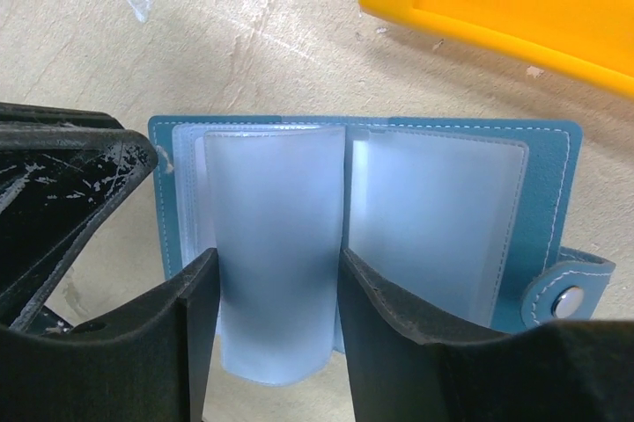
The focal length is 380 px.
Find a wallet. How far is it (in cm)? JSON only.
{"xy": [435, 193], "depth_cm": 12.6}
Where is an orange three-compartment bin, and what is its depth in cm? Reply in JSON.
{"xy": [582, 37], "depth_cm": 9.2}
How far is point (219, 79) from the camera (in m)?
0.156
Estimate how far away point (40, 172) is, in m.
0.092
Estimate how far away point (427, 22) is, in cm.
10.3
